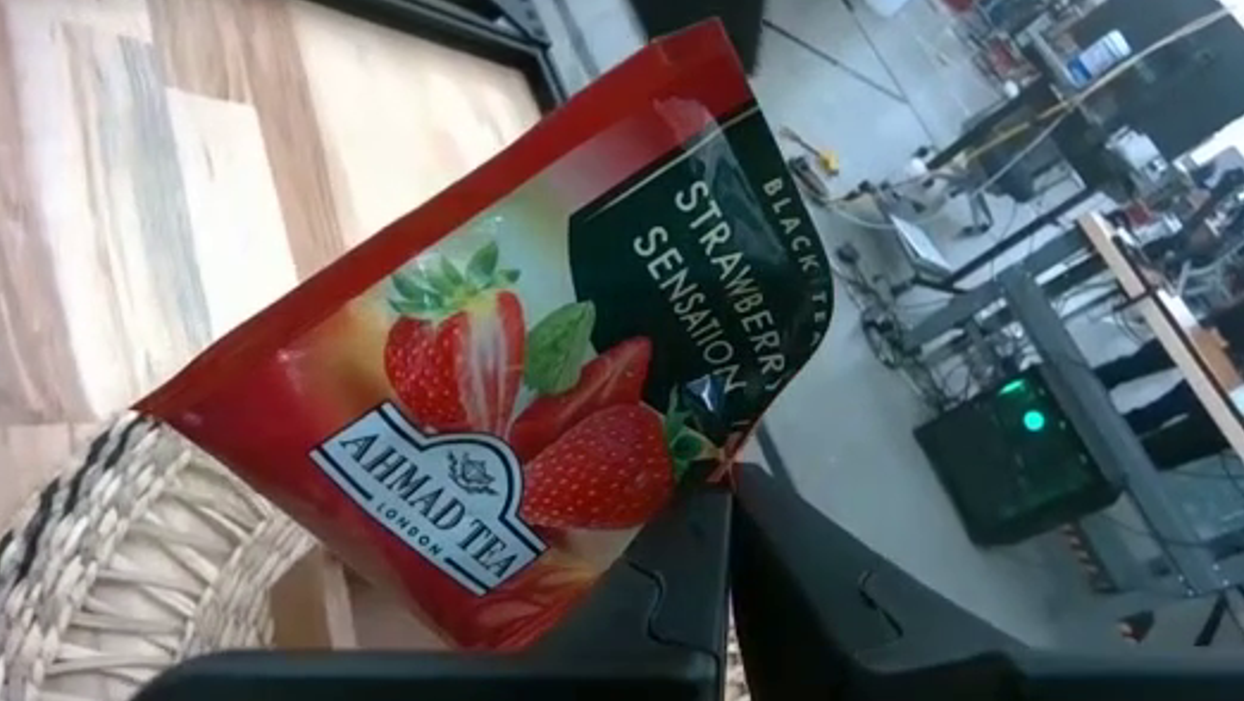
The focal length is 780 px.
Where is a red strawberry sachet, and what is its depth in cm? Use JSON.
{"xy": [530, 363], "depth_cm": 9.6}
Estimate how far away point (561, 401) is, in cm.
9.8
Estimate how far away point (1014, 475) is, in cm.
246.2
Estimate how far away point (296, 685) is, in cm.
3.5
